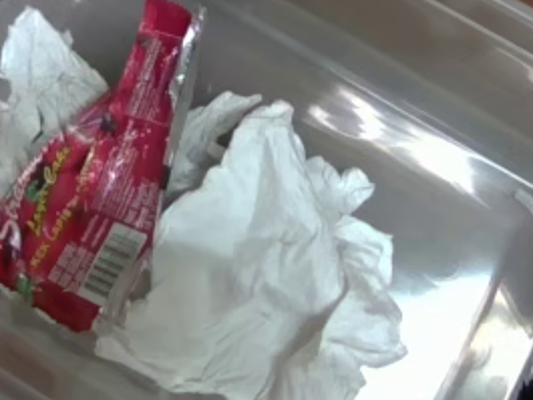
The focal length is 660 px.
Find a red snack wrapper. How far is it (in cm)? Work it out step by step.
Pixel: (65, 240)
Edges: (31, 302), (198, 19)
Size in the image = √((198 − 31)² + (302 − 19)²) = 329 px
Physical size ≈ 13.2 cm
Distance from the camera = focal length × physical size ÷ size in the image = 660 × 13.2 ÷ 329 = 26.5 cm
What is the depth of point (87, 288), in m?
0.260
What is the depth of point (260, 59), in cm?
31.0
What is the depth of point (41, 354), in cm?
28.8
